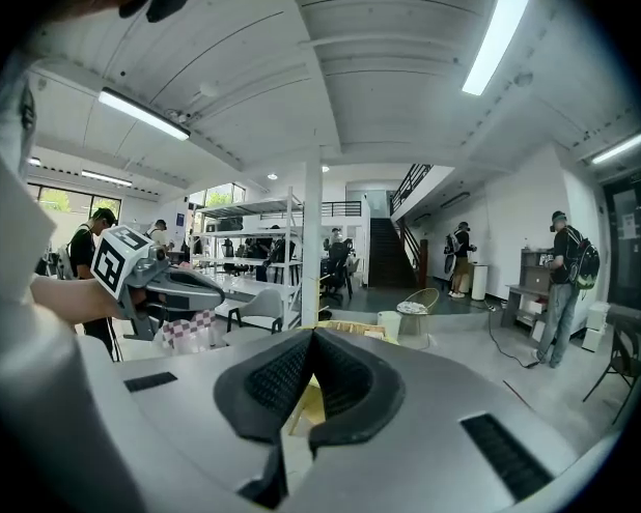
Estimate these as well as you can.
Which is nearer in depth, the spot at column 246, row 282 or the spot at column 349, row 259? the spot at column 246, row 282
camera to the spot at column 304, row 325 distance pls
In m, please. approx. 2.32 metres
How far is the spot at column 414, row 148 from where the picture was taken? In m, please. approx. 1.87 metres
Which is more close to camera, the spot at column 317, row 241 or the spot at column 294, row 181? the spot at column 317, row 241
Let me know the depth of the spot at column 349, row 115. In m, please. approx. 1.51 metres
